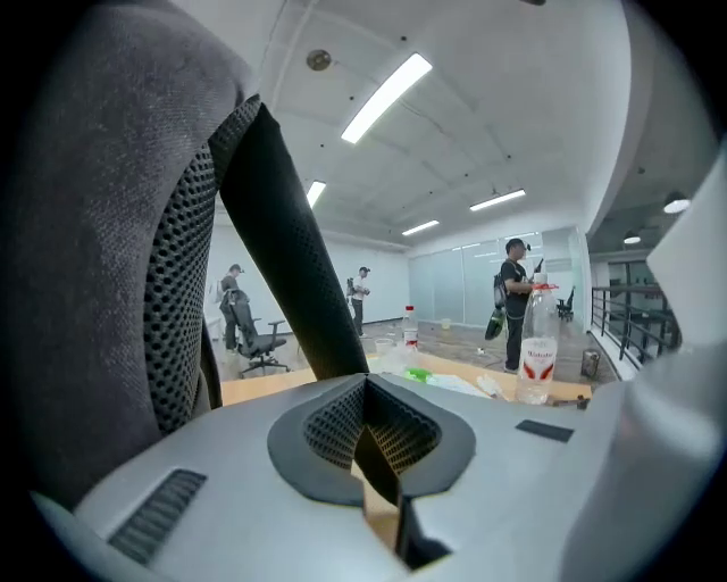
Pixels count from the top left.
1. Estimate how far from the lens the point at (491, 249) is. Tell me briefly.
Roughly 407 centimeters from the viewpoint.
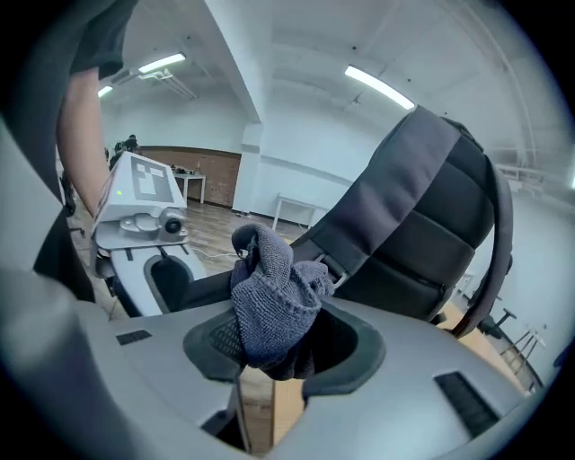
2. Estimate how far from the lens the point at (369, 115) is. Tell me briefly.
Roughly 235 centimeters from the viewpoint.
